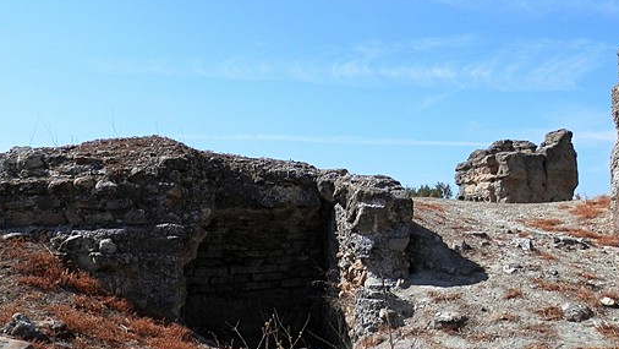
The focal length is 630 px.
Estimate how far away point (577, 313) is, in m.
7.865
